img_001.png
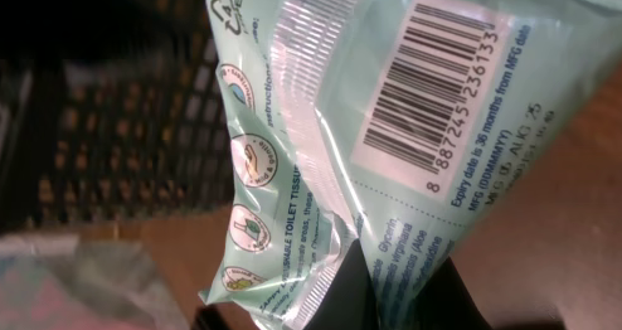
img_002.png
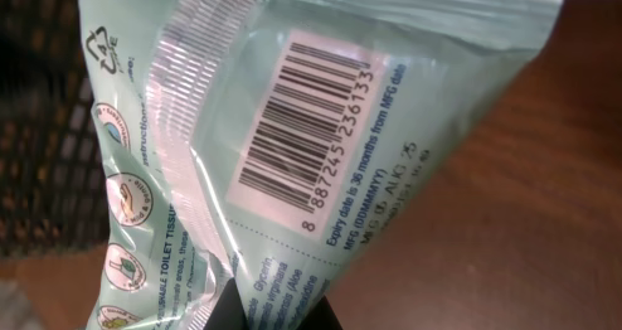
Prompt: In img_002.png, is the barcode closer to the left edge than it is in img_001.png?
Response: yes

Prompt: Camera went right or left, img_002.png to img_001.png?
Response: left

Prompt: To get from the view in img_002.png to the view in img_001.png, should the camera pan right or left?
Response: left

